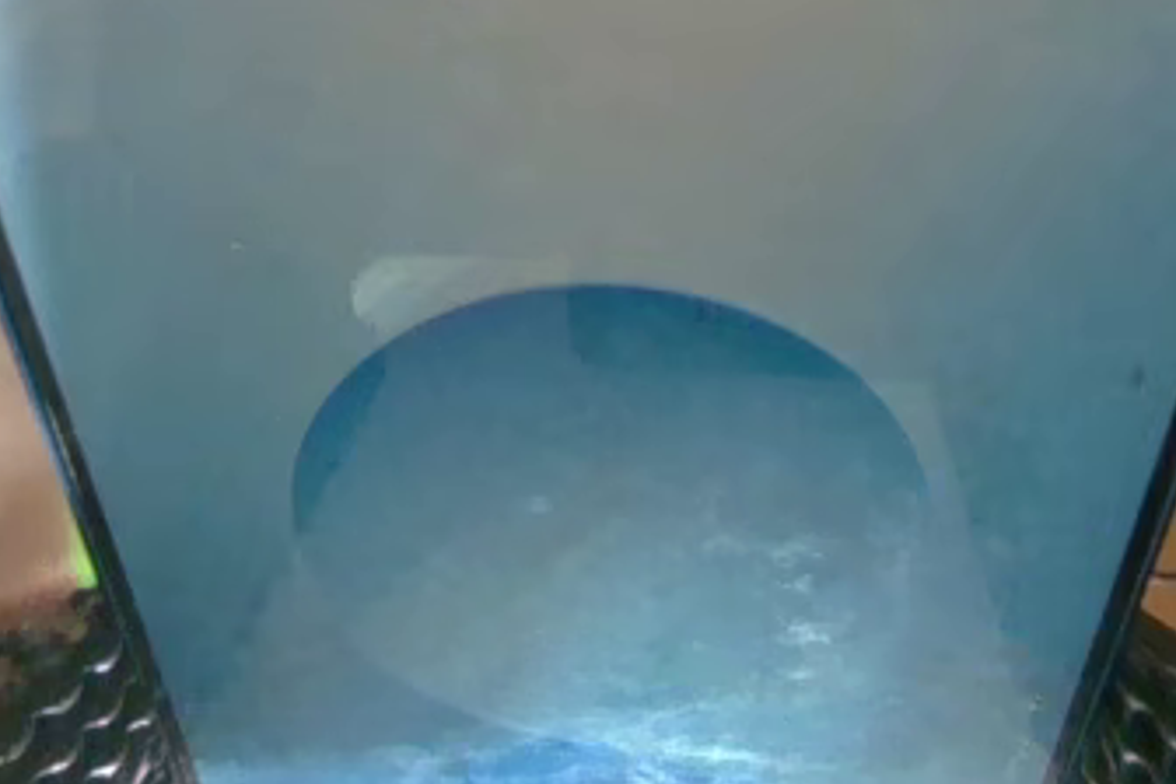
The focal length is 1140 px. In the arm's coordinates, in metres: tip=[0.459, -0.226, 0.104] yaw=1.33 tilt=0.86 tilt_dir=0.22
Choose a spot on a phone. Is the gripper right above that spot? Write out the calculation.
Phone: at (624, 148)
Where the gripper would land: (627, 656)
Error right in the picture: about 0.011 m
Error up in the picture: about 0.046 m
Picture right, in the arm's axes = (cos(yaw), sin(yaw)) = (cos(1.33), sin(1.33)) = (0.238, 0.971)
Picture up, in the arm's axes = (-sin(yaw), cos(yaw)) = (-0.971, 0.238)
Move = error right * picture right + error up * picture up = 0.011 * (0.238, 0.971) + 0.046 * (-0.971, 0.238) = (-0.042, 0.022) m
Goal = tip + move = (0.459, -0.226) + (-0.042, 0.022) = (0.417, -0.204) m
Length of the move = sqrt((-0.042)^2 + 0.022^2) = 0.047 m
Lined up (within 0.02 m)? 0.047 >= 0.02, so no
